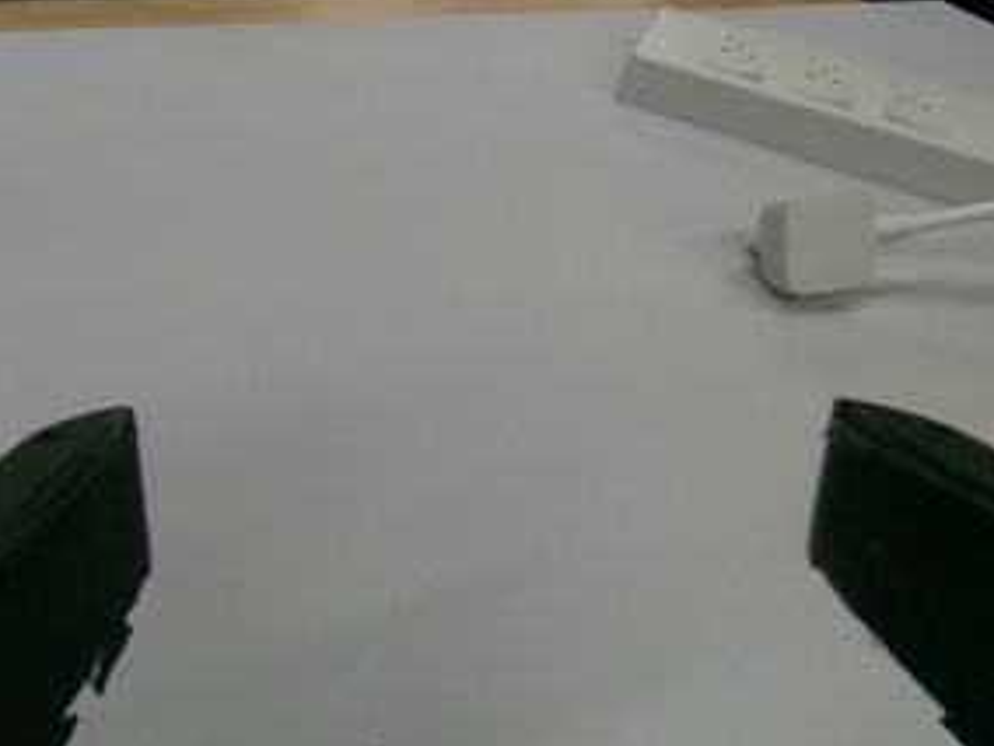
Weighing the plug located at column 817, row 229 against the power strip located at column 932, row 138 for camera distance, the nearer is the plug.
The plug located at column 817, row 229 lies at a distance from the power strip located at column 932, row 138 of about 13.8 centimetres.
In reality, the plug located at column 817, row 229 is 4.0 centimetres wide.
